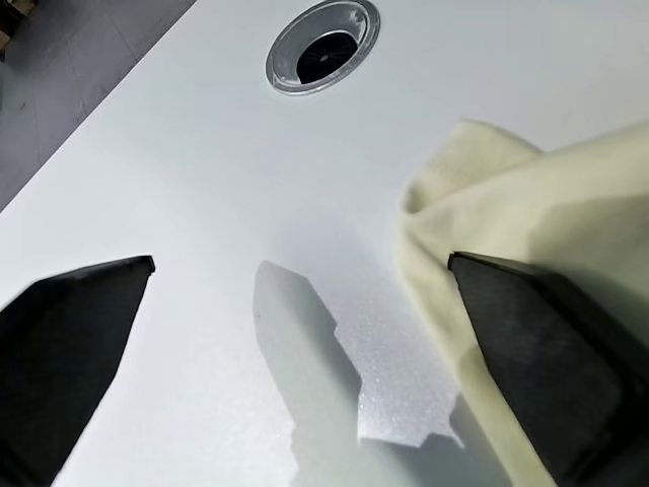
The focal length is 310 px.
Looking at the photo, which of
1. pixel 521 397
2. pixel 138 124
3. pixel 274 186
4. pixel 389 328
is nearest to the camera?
pixel 521 397

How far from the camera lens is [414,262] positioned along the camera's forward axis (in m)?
0.116

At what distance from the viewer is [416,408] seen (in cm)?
10.3

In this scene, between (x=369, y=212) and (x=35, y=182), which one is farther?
(x=35, y=182)

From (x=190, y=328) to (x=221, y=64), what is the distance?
0.183 meters

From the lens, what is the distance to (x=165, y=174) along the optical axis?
0.652 feet

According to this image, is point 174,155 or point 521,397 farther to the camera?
point 174,155

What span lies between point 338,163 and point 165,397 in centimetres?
13.7

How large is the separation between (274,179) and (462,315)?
0.114 m

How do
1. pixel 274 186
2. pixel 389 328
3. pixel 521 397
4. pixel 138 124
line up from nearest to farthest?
1. pixel 521 397
2. pixel 389 328
3. pixel 274 186
4. pixel 138 124

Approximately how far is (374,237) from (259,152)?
9.0 cm

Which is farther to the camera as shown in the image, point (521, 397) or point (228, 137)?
point (228, 137)

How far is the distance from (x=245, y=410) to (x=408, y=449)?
0.064m

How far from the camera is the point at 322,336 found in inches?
4.97

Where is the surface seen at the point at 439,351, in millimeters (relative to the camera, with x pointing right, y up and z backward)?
(39, -32, -104)

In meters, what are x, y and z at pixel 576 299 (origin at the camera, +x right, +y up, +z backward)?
(0.050, -0.008, -0.061)

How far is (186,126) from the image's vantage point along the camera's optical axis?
0.207 meters

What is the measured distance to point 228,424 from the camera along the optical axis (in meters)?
0.126

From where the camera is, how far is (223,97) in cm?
20.3

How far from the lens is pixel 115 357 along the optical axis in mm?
81

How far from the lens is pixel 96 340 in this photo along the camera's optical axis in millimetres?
74

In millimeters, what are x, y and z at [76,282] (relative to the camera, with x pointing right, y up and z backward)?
(-55, -5, -68)

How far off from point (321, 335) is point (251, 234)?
65 mm
